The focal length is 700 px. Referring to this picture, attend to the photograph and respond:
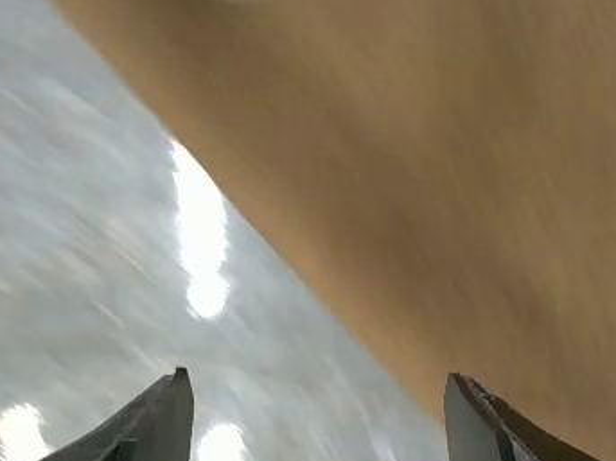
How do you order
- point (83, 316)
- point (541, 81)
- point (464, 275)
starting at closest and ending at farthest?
1. point (541, 81)
2. point (464, 275)
3. point (83, 316)

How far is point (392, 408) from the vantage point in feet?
0.769

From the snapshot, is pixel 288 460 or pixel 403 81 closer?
pixel 403 81

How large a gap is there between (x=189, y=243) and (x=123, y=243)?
23mm

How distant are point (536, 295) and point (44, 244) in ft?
0.524

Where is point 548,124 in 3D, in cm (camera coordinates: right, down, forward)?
(6.6, -2.9, 19.2)

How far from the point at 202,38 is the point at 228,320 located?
90mm

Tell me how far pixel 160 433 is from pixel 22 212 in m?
0.141

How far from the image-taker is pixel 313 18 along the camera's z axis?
19.4cm

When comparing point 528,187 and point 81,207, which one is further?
point 81,207

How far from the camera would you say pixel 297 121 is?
20.5cm

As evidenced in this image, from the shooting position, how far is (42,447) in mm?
269

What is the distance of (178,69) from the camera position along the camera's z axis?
205 millimetres

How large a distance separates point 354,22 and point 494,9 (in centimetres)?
3.7

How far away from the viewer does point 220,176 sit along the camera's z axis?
8.50 inches

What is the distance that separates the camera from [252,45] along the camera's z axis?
0.199m

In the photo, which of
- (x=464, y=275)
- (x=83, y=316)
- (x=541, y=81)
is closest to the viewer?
(x=541, y=81)

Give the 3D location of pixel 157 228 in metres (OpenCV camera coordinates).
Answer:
(-0.048, 0.000, 0.226)

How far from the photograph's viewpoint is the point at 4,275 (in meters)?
0.243

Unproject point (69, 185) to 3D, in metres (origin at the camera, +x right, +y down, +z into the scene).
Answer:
(-0.076, -0.014, 0.227)

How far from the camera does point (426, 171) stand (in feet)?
0.667

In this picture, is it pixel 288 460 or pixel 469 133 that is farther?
pixel 288 460

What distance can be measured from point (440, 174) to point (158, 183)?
8.6 cm
